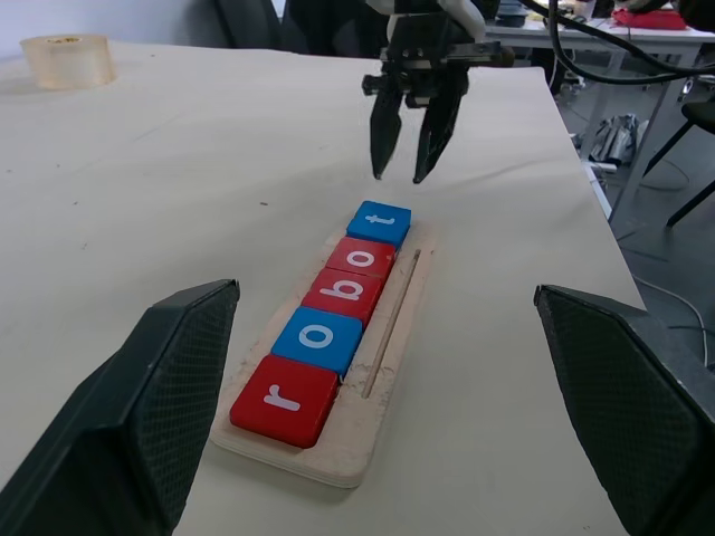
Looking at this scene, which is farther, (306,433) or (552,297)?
(306,433)

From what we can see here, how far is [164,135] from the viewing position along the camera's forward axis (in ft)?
1.255

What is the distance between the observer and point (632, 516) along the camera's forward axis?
0.223ft

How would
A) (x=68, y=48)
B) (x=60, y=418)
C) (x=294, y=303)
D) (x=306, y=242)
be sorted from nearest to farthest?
(x=60, y=418)
(x=294, y=303)
(x=306, y=242)
(x=68, y=48)

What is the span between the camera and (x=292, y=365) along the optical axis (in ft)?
0.519

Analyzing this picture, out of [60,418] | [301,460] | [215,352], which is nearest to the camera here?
[60,418]

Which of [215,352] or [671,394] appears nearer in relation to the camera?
[671,394]

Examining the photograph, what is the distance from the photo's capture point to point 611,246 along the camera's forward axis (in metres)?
0.258

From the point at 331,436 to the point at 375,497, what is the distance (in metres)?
0.023

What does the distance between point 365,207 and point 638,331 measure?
19.9cm

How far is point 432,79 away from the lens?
0.259 m

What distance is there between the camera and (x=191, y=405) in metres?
0.072

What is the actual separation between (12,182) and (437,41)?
30.0cm

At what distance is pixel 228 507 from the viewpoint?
0.130 metres

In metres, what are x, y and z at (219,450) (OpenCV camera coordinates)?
(-0.046, 0.060, 0.146)

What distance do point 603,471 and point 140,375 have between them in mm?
77

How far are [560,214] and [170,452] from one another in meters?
0.278

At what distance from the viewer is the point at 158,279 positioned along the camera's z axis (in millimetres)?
217

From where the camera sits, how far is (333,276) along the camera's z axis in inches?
8.10

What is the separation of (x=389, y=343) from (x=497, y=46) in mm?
185

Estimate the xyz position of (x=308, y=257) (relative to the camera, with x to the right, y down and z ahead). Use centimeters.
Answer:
(-2.7, -0.8, 24.0)

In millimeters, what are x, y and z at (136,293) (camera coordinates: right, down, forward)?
(-105, 10, 207)

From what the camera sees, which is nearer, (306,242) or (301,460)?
(301,460)
